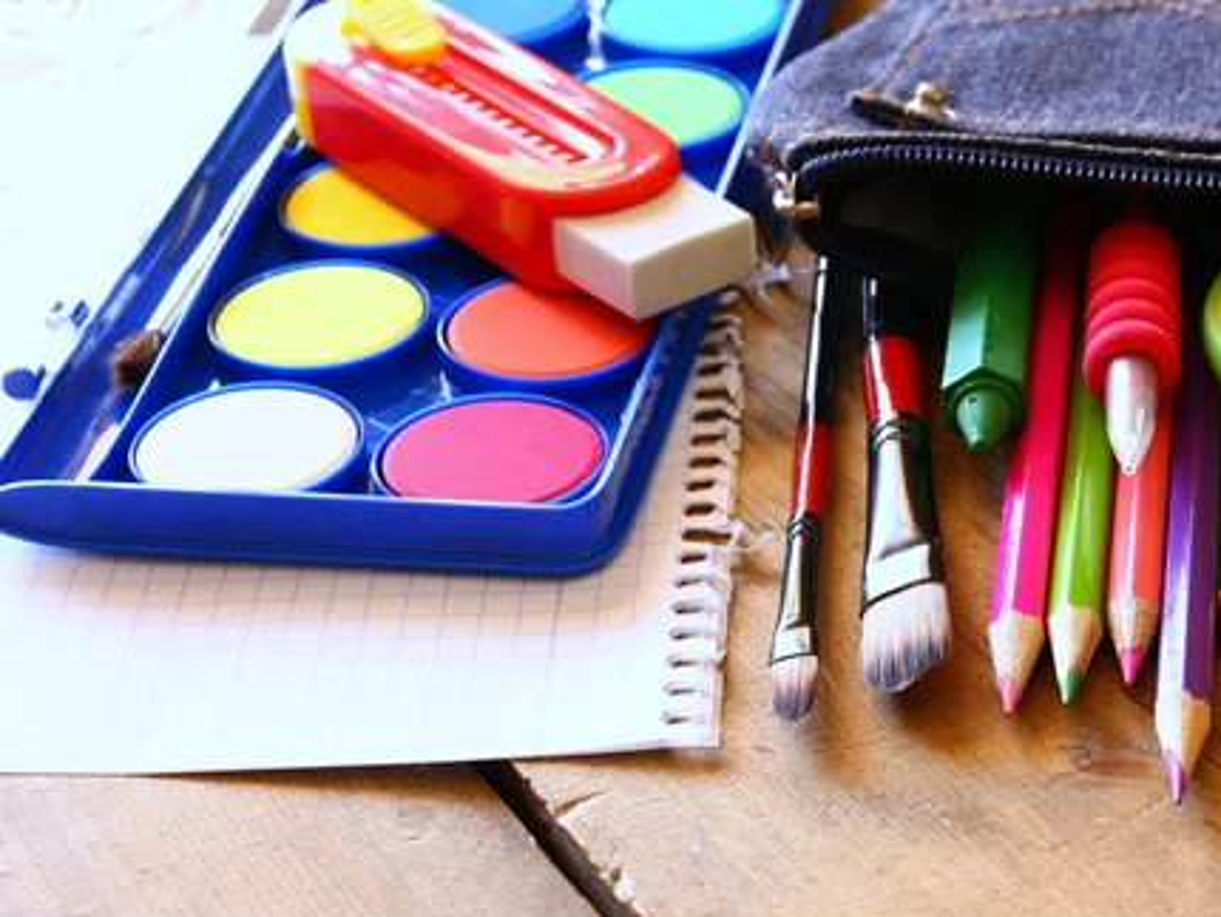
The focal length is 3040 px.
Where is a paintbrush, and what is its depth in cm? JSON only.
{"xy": [805, 512], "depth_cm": 45.4}
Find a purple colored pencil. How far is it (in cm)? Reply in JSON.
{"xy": [1188, 572], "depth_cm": 43.0}
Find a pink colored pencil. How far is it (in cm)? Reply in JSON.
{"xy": [1035, 469], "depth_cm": 44.6}
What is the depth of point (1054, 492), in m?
0.444
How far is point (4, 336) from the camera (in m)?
0.498
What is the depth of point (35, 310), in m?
0.502
